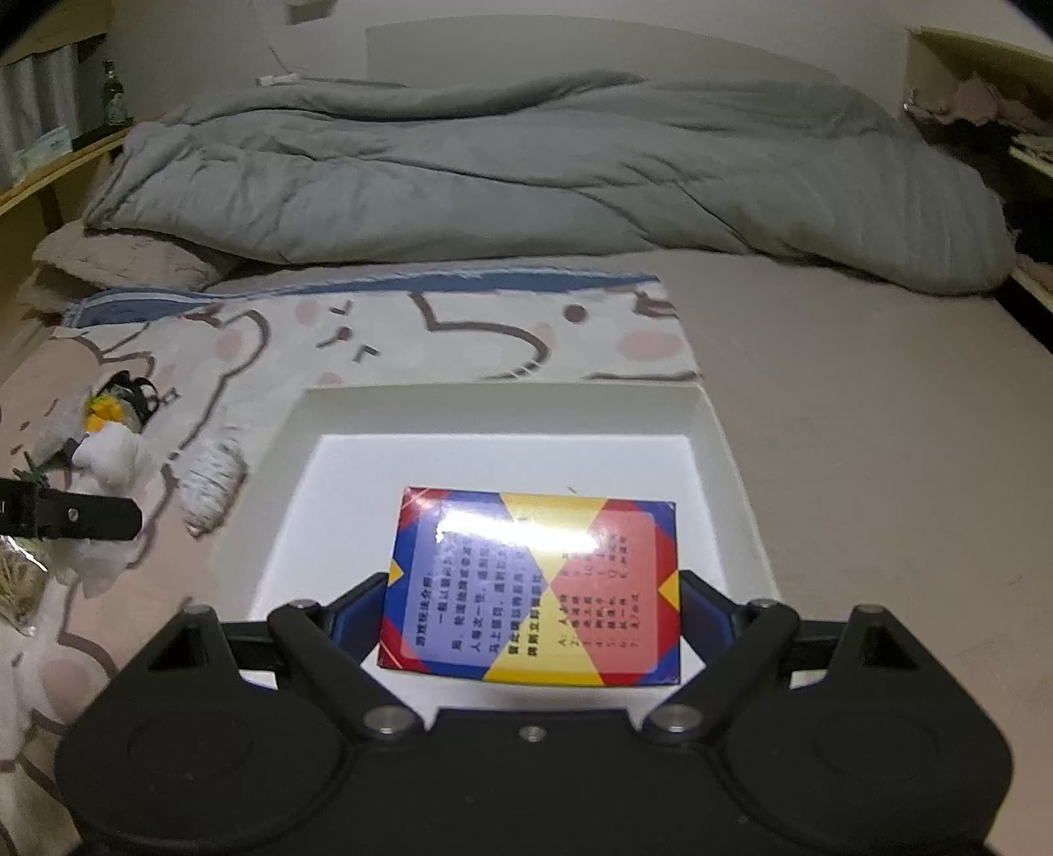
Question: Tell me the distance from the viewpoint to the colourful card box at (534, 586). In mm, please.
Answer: The colourful card box at (534, 586) appears at a camera distance of 124 mm.

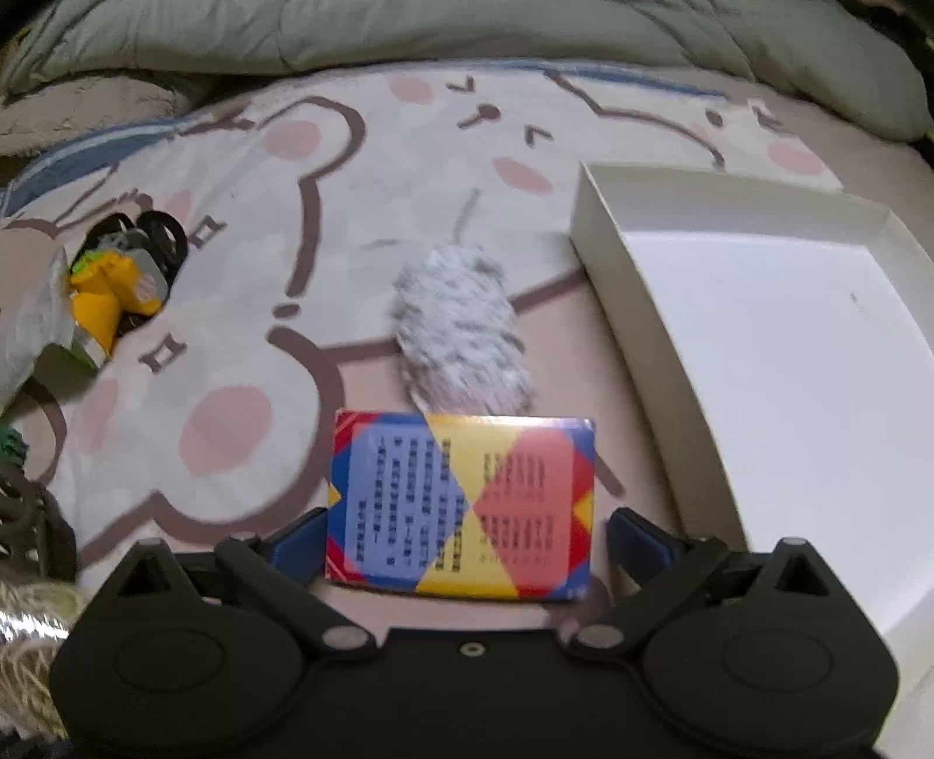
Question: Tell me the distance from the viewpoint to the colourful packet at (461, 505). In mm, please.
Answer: The colourful packet at (461, 505) appears at a camera distance of 123 mm.

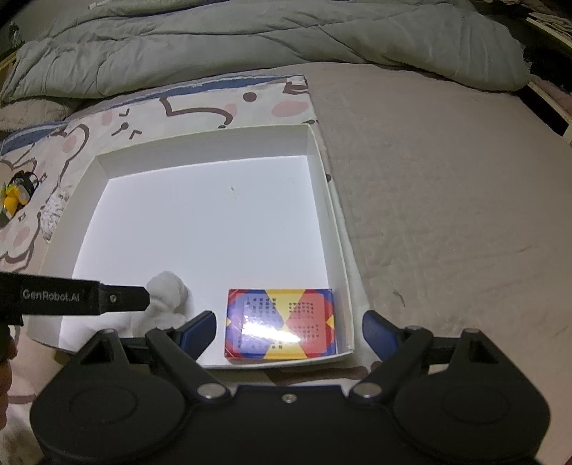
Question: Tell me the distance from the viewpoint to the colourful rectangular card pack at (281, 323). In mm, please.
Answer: The colourful rectangular card pack at (281, 323) appears at a camera distance of 209 mm.

